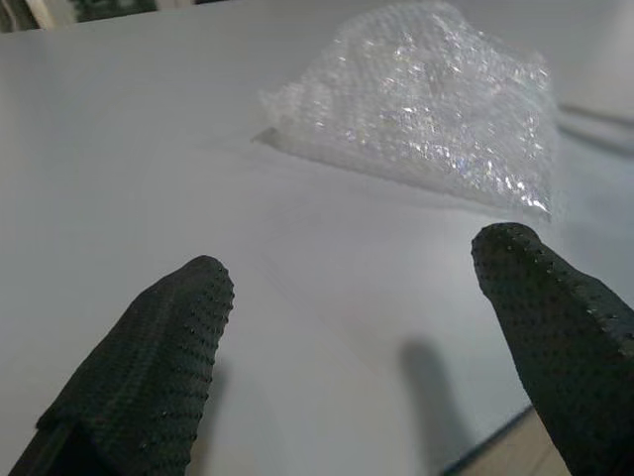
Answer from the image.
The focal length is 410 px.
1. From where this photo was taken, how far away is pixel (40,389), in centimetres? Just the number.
13.4
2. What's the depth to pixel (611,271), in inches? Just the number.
6.9
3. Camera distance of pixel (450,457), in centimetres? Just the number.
11.8
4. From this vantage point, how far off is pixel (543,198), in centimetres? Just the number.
21.2
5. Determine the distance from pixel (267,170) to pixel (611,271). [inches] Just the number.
7.0
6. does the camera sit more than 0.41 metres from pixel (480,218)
nope
